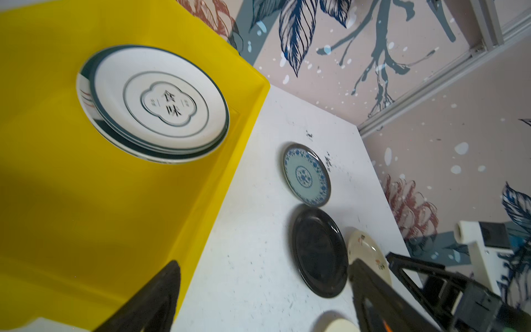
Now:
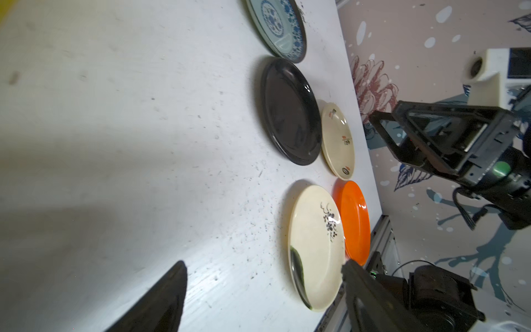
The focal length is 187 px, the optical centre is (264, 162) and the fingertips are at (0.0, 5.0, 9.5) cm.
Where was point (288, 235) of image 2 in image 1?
out of view
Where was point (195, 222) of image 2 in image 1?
out of view
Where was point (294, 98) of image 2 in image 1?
[322, 236]
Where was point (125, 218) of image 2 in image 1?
out of view
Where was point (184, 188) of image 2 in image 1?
[237, 318]
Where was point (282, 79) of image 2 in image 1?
[310, 223]
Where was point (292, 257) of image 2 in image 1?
out of view
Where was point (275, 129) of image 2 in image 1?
[304, 267]
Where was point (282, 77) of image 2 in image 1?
[310, 221]
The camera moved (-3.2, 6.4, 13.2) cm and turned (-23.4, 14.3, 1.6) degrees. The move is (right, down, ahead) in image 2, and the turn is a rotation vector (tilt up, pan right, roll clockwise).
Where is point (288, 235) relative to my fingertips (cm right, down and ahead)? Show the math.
Match in image 1: out of view, so can't triangulate
Depth by eye: about 22.1 cm
Right of the camera: about 2.8 cm
Down from the camera: about 8.1 cm
From the fingertips = (right, down, depth) - fingertips = (2.8, 8.1, 22.1) - (0.0, 5.0, 9.5) = (2.8, 3.1, 12.6) cm
Would the fingertips close on that exact spot? no
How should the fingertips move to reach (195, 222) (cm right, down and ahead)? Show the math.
Match in image 1: out of view, so can't triangulate
Depth by eye: about 15.7 cm
Right of the camera: about -5.8 cm
Down from the camera: about 4.7 cm
From the fingertips = (right, down, depth) - fingertips = (-5.8, 4.7, 15.7) - (0.0, 5.0, 9.5) = (-5.8, -0.3, 6.2) cm
Would the fingertips close on that exact spot? no
